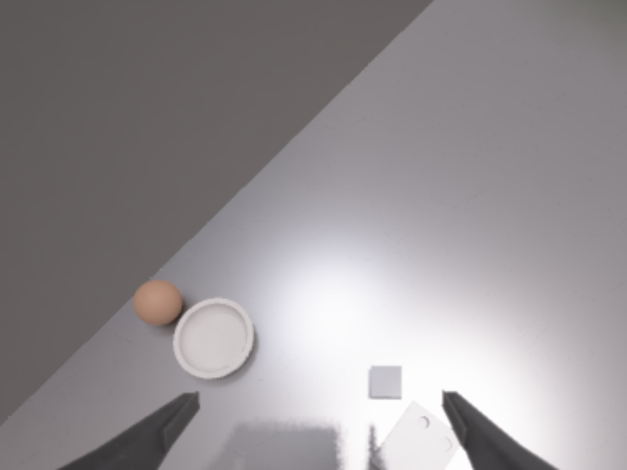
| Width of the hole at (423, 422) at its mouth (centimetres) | 1 centimeter |
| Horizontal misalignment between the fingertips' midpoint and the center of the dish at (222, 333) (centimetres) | 15 centimeters |
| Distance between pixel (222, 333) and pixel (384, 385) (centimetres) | 16 centimeters |
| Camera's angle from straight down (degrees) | 27 degrees |
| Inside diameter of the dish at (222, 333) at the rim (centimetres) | 6 centimeters |
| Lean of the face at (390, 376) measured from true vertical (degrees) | 90 degrees |
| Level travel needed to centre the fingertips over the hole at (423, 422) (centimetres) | 6 centimeters |
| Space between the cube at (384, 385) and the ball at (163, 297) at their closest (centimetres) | 18 centimeters |
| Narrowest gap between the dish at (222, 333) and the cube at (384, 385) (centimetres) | 11 centimeters |
